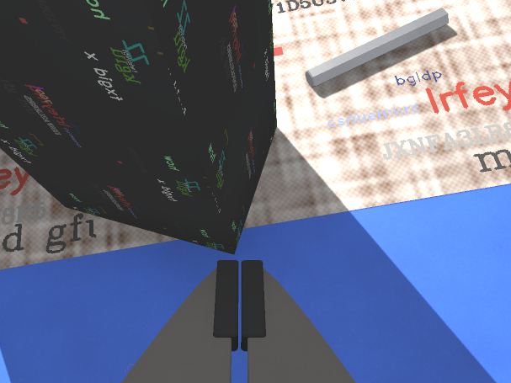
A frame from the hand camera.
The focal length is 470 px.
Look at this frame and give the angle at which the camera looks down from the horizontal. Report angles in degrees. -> 65°
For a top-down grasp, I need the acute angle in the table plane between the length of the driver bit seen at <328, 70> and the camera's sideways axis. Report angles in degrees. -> 27°
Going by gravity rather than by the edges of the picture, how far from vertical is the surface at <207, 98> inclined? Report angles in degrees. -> 0°
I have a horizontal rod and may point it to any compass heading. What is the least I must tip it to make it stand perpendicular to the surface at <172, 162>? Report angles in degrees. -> 0°
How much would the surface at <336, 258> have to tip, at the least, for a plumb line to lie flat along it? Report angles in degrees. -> 90°
